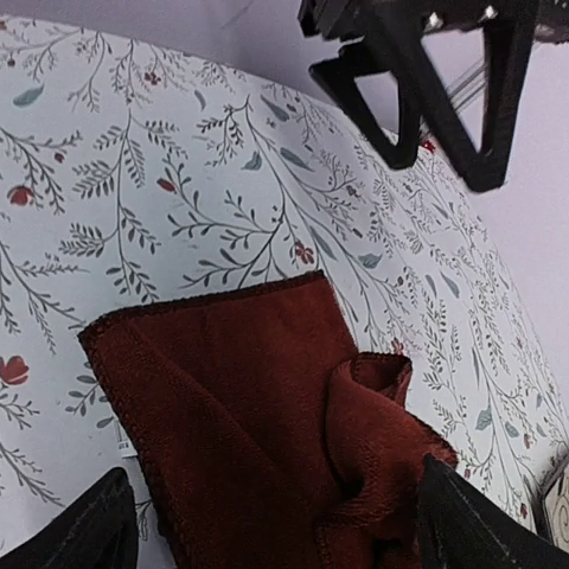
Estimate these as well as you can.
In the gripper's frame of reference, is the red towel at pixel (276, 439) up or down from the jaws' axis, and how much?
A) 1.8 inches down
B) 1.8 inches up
A

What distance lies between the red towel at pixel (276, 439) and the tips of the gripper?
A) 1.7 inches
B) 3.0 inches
B

